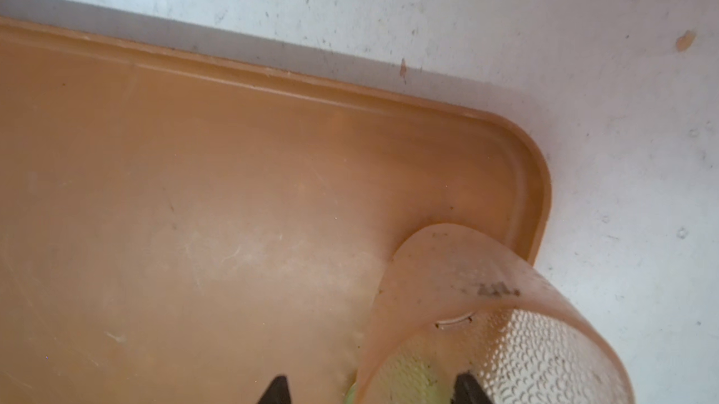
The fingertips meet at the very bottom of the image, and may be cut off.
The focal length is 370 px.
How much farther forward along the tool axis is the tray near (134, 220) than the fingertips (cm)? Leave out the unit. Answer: 8.9
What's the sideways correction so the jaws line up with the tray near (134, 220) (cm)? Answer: left by 10.7
